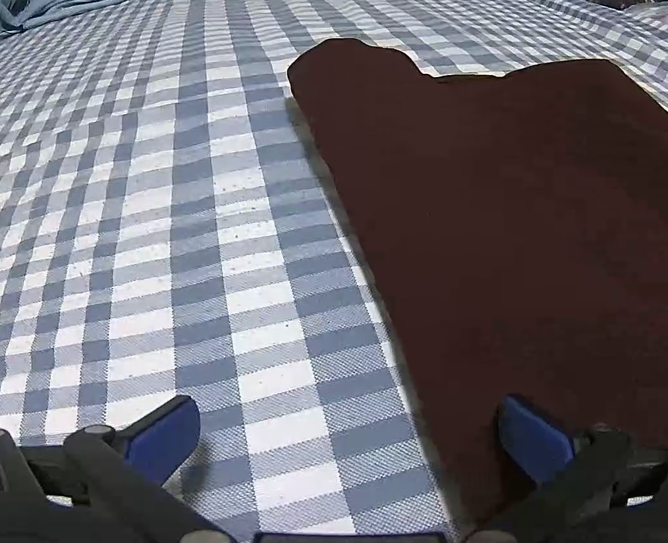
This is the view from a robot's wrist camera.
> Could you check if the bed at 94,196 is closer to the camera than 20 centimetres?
no
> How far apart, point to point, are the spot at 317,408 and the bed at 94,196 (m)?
0.221 metres
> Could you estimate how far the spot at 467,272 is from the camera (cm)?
21.3 centimetres
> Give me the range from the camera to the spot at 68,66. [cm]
52.5 centimetres
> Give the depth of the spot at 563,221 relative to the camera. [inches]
9.0 inches
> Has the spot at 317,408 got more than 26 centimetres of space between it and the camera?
no
